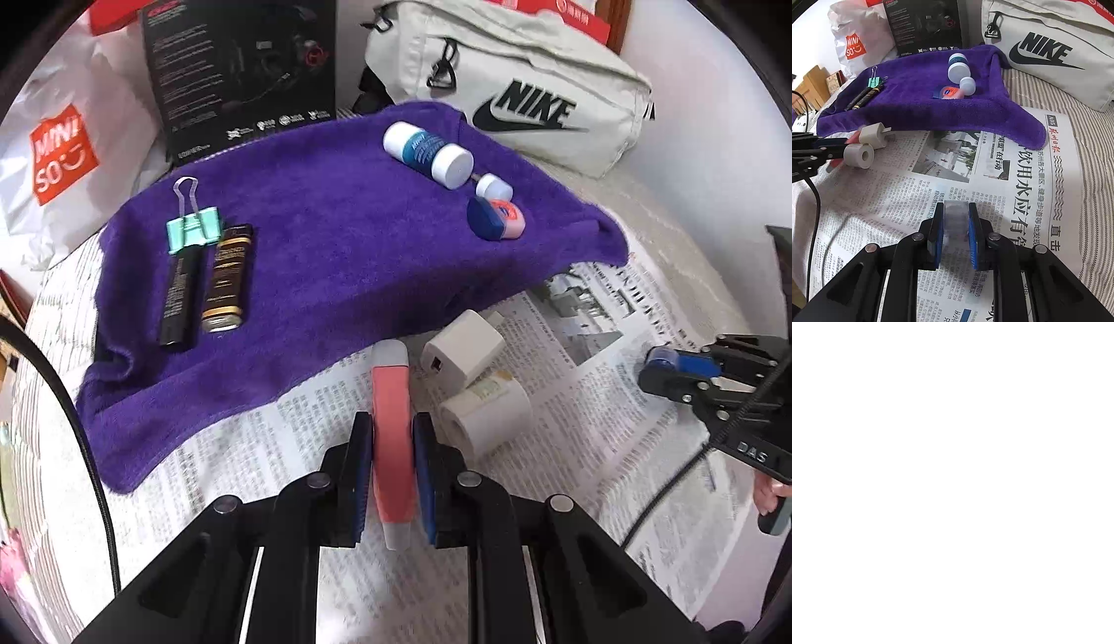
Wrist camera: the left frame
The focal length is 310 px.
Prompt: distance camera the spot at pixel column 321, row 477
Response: about 79 millimeters

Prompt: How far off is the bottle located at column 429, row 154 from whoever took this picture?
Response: about 203 millimeters

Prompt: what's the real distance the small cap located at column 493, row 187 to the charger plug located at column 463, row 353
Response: about 149 millimeters

